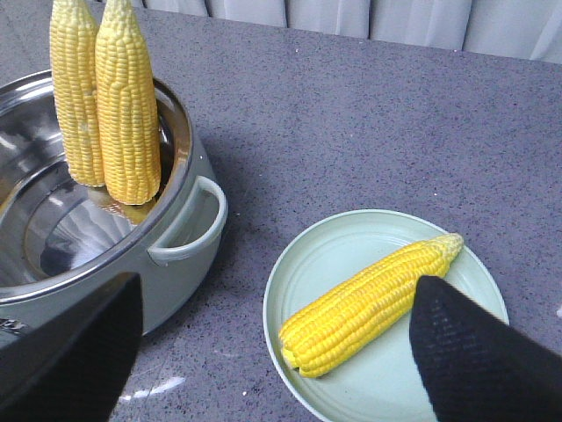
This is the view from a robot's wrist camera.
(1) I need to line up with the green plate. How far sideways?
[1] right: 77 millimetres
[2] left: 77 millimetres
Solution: [1]
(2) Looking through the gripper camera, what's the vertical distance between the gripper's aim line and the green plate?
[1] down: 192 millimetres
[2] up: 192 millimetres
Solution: [1]
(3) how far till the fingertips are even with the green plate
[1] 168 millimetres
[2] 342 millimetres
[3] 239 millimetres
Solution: [1]
